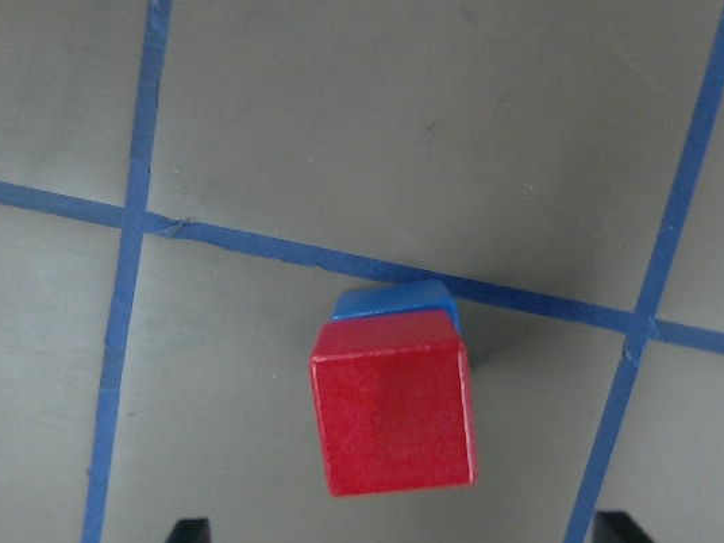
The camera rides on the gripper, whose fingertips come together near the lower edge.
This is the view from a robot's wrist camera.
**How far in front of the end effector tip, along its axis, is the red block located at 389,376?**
It's 4.1 cm.

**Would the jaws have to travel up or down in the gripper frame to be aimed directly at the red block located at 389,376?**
Shift up.

